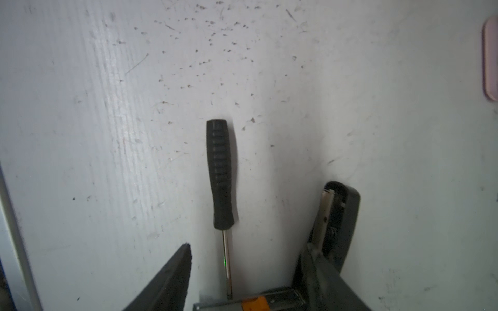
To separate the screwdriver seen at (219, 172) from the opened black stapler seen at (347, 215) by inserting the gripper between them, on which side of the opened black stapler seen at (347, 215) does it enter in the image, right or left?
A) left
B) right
A
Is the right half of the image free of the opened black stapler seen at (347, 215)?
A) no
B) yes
A
